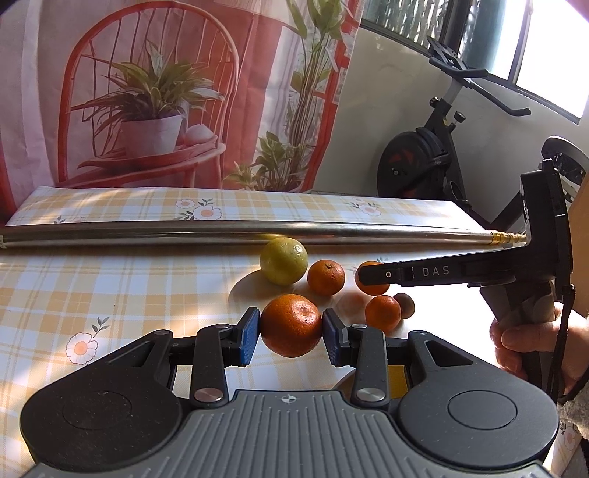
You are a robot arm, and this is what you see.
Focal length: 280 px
> From the camera's view, the yellow-green citrus is on which side of the small brown fruit seen at (406, 305): right or left?
1. left
2. right
1. left
> If this photo were rotated a quarter turn counterclockwise, would the small brown fruit seen at (406, 305) end up below or above the yellow-green citrus?
1. below
2. above
2. above
